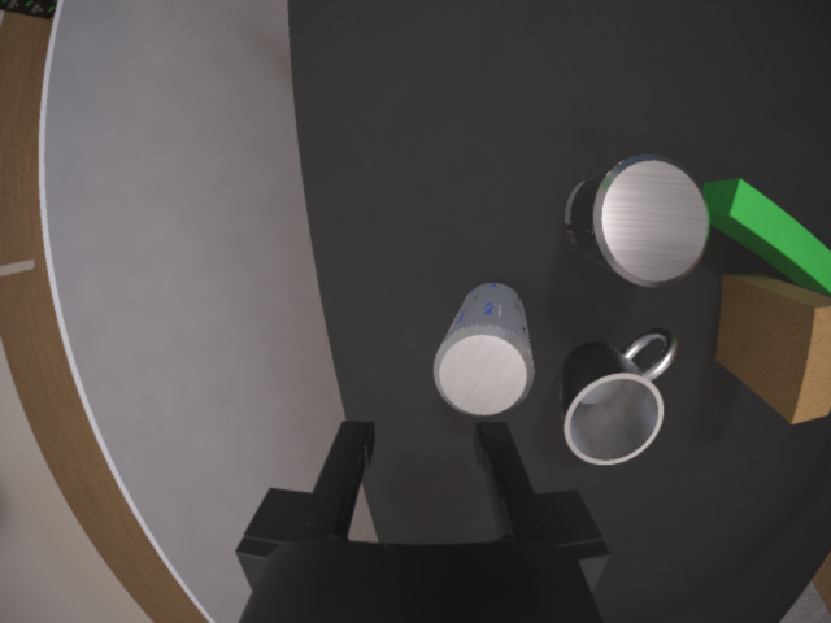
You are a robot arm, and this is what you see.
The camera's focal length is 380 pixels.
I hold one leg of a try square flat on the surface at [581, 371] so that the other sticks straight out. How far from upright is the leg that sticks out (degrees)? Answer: 87
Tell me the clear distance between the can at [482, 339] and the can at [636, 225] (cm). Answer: 6.1
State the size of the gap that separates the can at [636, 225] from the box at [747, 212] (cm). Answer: 4.6
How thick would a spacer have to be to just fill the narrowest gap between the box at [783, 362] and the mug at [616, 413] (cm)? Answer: 7.3
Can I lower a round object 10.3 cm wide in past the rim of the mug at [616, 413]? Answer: No.
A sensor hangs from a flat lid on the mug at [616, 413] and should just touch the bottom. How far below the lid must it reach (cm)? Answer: 7.9
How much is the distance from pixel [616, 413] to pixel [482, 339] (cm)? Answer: 18.2
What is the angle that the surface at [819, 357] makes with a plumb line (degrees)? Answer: 90
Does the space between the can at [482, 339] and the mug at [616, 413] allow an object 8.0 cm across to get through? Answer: No.
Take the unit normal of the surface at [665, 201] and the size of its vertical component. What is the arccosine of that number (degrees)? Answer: 0
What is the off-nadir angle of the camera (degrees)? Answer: 20
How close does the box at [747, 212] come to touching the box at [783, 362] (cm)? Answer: 1.6
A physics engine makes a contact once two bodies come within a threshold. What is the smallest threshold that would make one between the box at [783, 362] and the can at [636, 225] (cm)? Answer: 8.7
